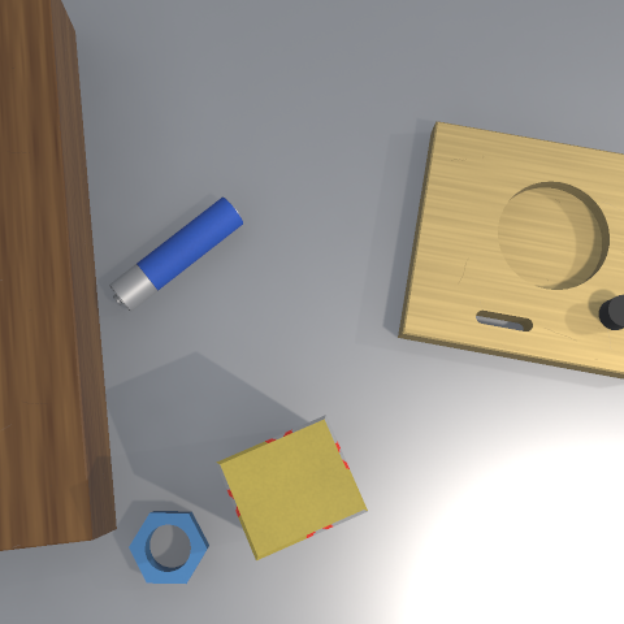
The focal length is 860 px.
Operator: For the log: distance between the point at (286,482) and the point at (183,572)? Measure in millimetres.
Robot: 63
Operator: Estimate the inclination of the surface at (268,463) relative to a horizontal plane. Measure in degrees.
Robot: 0
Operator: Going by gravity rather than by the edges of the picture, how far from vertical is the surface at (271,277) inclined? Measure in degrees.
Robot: 90
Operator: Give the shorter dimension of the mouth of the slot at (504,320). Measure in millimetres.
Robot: 4
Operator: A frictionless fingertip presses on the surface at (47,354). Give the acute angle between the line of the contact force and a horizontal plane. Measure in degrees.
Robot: 90
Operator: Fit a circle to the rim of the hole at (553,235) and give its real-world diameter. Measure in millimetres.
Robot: 34
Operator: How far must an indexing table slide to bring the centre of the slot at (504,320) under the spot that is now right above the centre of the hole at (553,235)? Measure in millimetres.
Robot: 31
